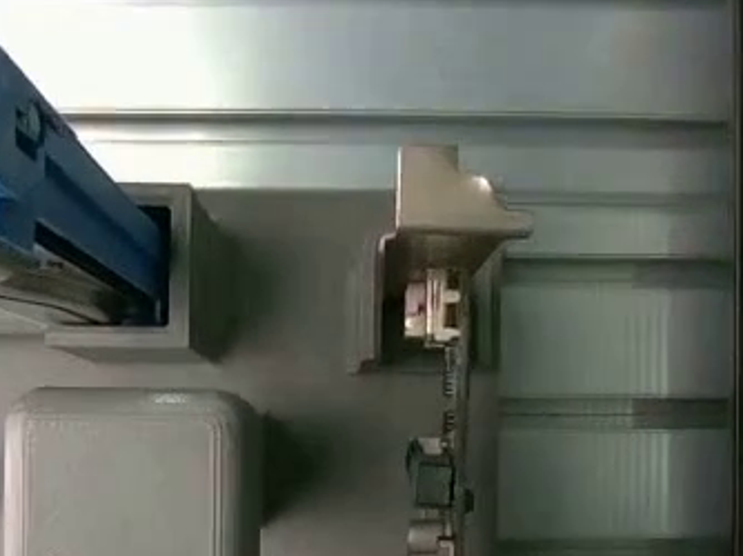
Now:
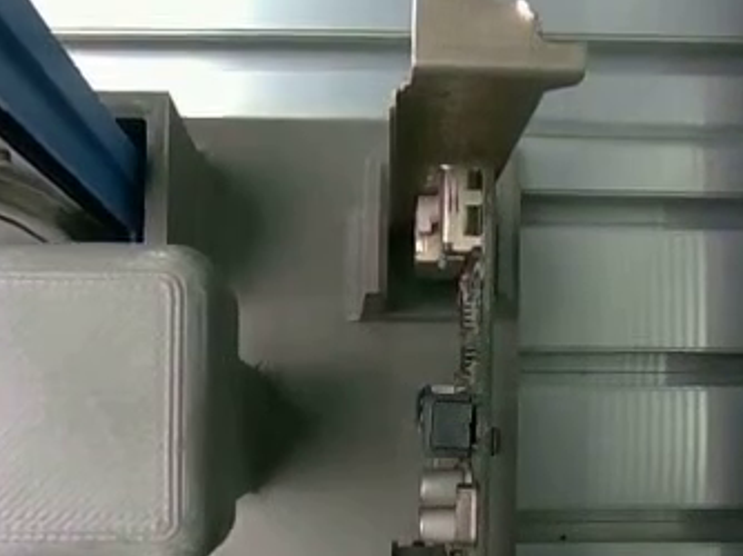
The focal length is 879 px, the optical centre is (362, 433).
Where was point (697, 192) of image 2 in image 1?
[660, 254]
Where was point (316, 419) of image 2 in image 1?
[319, 459]
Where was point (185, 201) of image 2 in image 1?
[203, 274]
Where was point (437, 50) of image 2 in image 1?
[416, 215]
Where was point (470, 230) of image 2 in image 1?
[449, 323]
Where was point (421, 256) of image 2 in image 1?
[410, 332]
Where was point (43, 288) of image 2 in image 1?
[119, 428]
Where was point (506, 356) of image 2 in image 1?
[488, 403]
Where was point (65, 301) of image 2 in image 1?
[135, 439]
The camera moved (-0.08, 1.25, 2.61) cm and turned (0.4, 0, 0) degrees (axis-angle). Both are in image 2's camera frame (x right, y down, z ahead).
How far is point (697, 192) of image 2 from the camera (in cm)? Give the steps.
Match in image 1: (660, 254)
Lens distortion: small
With the camera's turn undone = (660, 254) rotated by (-0.4, 0, 0) degrees = (660, 260)
Parallax in y = 260 - 192 = 68 px
Pixels from centre = 260 - 433 = -173 px
Depth = (focal length · move down - pixels from centre · move ahead) / parallax = (879 · 1.25 - (-173) · 2.61) / 68 = (1098.75 - (-451.53)) / 68 = 1550.28 / 68 = 22.8 cm
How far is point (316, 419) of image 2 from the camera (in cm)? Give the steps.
Match in image 1: (319, 459)
Lens distortion: small
With the camera's turn undone = (319, 459) rotated by (-0.4, 0, 0) degrees = (319, 465)
Parallax in y = 465 - 419 = 46 px
Pixels from centre = 465 - 433 = 32 px
Depth = (focal length · move down - pixels from centre · move ahead) / parallax = (879 · 1.25 - 32 · 2.61) / 46 = (1098.75 - 83.52) / 46 = 1015.23 / 46 = 22.1 cm
